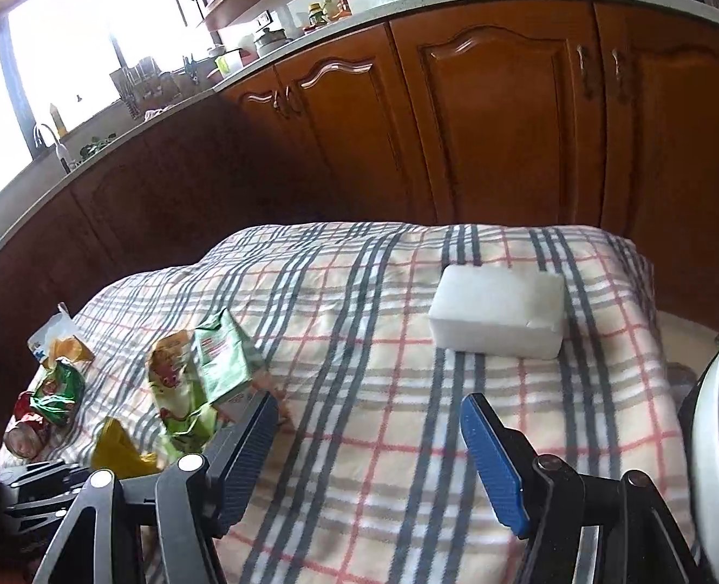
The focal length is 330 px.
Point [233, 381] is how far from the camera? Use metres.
0.180 m, roughly.
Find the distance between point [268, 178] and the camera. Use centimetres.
131.2 cm from the camera.
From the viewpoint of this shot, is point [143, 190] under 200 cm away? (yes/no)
Yes
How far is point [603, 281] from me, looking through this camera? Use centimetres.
Its depth is about 19.6 cm.
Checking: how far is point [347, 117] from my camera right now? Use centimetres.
Approximately 87.4 cm.
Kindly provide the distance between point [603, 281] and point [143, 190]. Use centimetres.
Just about 141.2 cm.
